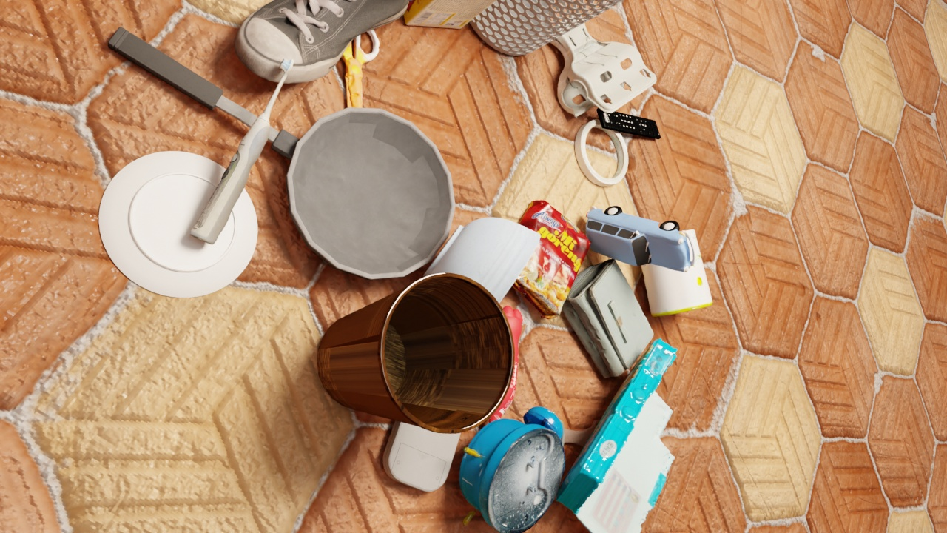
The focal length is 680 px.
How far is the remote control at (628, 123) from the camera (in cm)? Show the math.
Opposite edges: (597, 118), (658, 131)
True size across the line of sight ≈ 8.9 cm
Apparent size = √((658 − 597)² + (131 − 118)²) = 62 px
Distance from the camera = focal length × true size ÷ apparent size = 680 × 8.9 ÷ 62 = 97.6 cm
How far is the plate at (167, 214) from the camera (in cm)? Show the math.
Opposite edges: (98, 223), (258, 224)
True size across the line of sight ≈ 14.4 cm
Apparent size = √((258 − 98)² + (224 − 223)²) = 160 px
Distance from the camera = focal length × true size ÷ apparent size = 680 × 14.4 ÷ 160 = 61.2 cm
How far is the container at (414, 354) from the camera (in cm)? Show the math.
Opposite edges: (317, 353), (513, 353)
True size across the line of sight ≈ 18.1 cm
Apparent size = 513 − 317 = 196 px
Distance from the camera = focal length × true size ÷ apparent size = 680 × 18.1 ÷ 196 = 62.8 cm
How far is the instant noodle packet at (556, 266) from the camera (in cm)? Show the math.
Opposite edges: (547, 201), (547, 318)
True size across the line of sight ≈ 14.3 cm
Apparent size = 318 − 201 = 117 px
Distance from the camera = focal length × true size ÷ apparent size = 680 × 14.3 ÷ 117 = 83.1 cm
